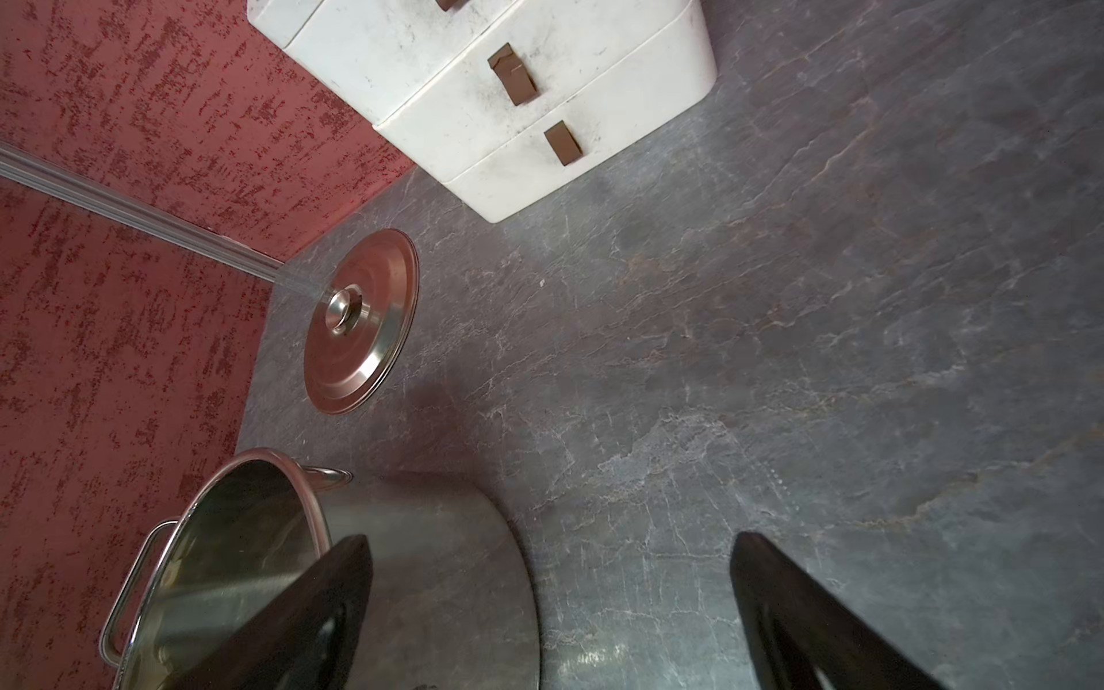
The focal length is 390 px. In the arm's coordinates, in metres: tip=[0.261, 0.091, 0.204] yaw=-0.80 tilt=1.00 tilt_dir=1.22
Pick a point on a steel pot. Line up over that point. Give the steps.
Steel pot: at (450, 619)
Spot straight below the gripper: (721, 531)
Gap right in the image ≈ -0.134 m
Gap up in the image ≈ -0.044 m
Image right, in the arm's axes = (cos(yaw), sin(yaw)) = (cos(-0.80), sin(-0.80)) = (0.697, -0.717)
Image up, in the arm's axes = (-sin(yaw), cos(yaw)) = (0.717, 0.697)
Move = gap right · image right + gap up · image up = -0.134 · (0.697, -0.717) + (-0.044) · (0.717, 0.697) = (-0.125, 0.065) m
Goal = tip + move = (0.261, 0.091) + (-0.125, 0.065) = (0.136, 0.156) m
Length of the move = √((-0.125)² + 0.065²) = 0.141 m
Lined up already (within 0.02 m)? 0.141 ≥ 0.02, so no
